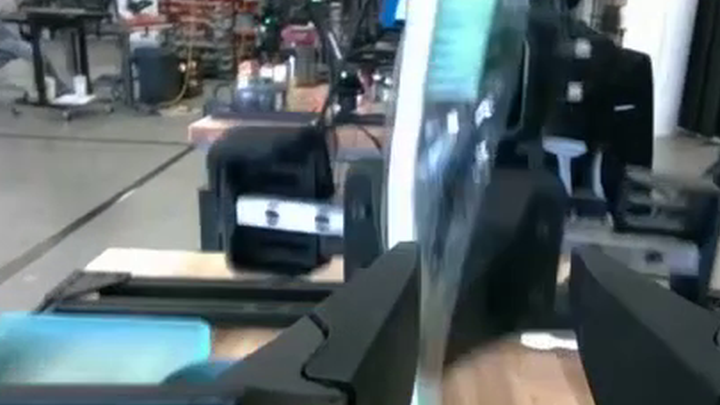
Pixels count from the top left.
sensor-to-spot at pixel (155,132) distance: 5.37 meters
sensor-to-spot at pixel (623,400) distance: 0.08 meters
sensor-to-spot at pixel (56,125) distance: 5.51 meters
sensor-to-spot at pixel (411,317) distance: 0.09 meters
